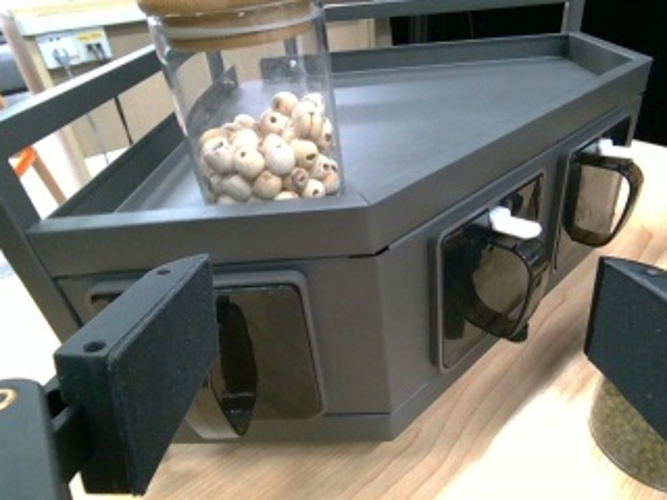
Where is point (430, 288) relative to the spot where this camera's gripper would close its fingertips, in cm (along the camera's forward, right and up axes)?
(7.2, 2.4, -0.8)

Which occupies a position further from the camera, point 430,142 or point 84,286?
point 430,142

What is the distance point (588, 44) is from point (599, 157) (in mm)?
148

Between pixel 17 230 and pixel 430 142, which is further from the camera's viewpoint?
pixel 430 142

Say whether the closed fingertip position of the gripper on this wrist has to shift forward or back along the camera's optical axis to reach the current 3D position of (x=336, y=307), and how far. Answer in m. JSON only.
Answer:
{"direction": "forward", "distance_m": 0.055}

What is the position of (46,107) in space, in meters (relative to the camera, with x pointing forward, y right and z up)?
(0.174, -0.107, 0.053)

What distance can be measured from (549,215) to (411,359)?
11.5 centimetres

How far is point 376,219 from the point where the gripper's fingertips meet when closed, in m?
0.039

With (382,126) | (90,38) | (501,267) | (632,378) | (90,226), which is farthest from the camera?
(90,38)

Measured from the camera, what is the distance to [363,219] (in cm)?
14.6

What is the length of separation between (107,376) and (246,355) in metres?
0.115

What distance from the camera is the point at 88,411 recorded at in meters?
0.066

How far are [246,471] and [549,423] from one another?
15.5 cm

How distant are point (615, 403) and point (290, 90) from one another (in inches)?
7.69

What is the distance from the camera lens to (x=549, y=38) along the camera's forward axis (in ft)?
1.186

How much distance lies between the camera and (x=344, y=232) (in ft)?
0.490

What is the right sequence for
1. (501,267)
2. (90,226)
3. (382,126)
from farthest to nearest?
1. (382,126)
2. (501,267)
3. (90,226)

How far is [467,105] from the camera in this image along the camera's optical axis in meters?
0.281

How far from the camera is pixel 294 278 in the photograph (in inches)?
6.17

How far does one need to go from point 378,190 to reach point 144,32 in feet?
4.702

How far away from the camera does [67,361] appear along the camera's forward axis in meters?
0.065

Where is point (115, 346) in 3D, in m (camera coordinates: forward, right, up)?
(0.066, -0.031, -0.014)

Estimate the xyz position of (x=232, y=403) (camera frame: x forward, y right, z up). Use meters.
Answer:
(0.184, -0.040, -0.062)

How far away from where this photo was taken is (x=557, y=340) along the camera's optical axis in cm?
27.1

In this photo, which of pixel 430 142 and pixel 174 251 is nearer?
pixel 174 251

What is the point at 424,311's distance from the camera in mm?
189

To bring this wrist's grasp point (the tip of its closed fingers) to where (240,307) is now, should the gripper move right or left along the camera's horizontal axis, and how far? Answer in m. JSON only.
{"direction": "left", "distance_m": 0.049}
